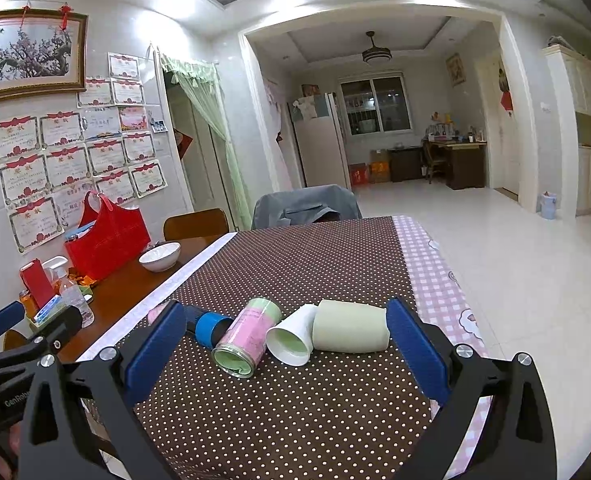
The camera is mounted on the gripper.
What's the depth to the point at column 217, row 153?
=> approximately 238.7 centimeters
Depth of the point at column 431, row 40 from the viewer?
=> approximately 273.8 centimeters
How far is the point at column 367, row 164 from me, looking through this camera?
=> approximately 476.7 centimeters
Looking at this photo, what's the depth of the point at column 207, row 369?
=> approximately 34.5 centimeters
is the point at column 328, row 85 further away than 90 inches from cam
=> yes
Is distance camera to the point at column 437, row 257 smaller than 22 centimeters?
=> no
